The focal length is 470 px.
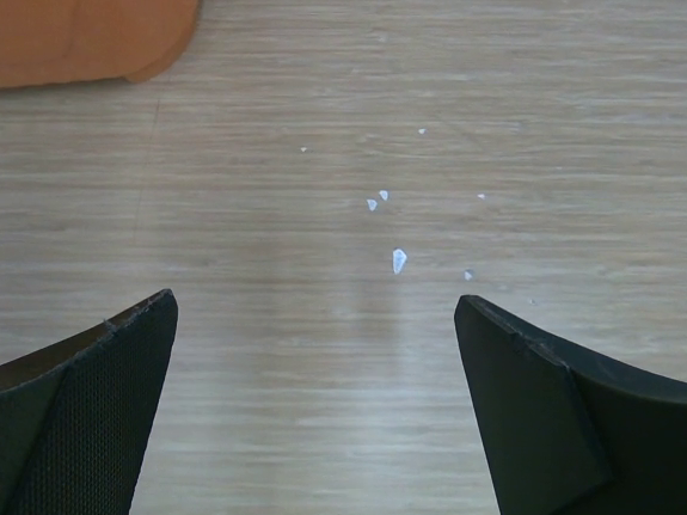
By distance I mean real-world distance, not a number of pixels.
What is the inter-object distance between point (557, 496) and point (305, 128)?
0.271 m

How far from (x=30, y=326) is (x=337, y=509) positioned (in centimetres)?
23.1

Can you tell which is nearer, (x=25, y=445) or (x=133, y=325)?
(x=25, y=445)

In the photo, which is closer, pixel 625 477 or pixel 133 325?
pixel 625 477

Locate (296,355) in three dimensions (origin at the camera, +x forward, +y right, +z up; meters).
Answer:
(0.304, -0.030, -0.063)

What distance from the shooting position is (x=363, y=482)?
0.298 metres

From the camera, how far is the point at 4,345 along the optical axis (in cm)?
29.9

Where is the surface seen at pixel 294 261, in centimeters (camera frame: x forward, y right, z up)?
(30.9, -3.2, -0.2)

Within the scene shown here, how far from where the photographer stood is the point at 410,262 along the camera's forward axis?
0.311 m

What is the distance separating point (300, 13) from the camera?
32.4cm

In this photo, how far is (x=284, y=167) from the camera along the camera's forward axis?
1.030 ft

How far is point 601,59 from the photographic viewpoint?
1.072 feet

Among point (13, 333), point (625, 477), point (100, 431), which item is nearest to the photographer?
point (625, 477)

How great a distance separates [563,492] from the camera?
0.293 ft

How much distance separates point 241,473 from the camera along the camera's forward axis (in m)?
0.297

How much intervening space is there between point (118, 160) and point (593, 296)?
12.99 inches

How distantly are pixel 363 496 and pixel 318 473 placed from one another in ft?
0.105

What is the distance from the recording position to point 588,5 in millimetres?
330

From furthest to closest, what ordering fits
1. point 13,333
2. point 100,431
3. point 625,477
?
point 13,333, point 100,431, point 625,477

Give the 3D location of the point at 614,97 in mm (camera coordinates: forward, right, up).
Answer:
(325, 188, 111)

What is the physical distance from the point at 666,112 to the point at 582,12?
91 millimetres

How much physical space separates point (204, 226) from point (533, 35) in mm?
264

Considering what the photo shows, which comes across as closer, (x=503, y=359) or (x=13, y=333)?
(x=503, y=359)
